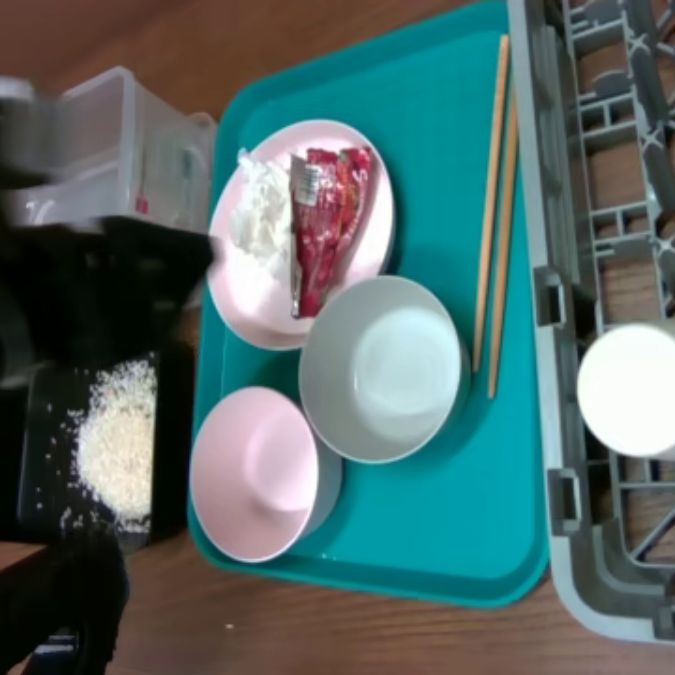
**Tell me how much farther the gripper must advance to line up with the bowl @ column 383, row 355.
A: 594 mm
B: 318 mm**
B

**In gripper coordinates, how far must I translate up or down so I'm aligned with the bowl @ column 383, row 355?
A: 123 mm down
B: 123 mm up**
A

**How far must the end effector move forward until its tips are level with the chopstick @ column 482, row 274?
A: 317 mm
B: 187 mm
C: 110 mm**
A

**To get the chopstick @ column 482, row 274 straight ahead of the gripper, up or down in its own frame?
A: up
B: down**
B

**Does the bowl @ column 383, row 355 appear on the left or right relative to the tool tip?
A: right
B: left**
B

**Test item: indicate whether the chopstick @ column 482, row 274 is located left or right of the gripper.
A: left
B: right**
B

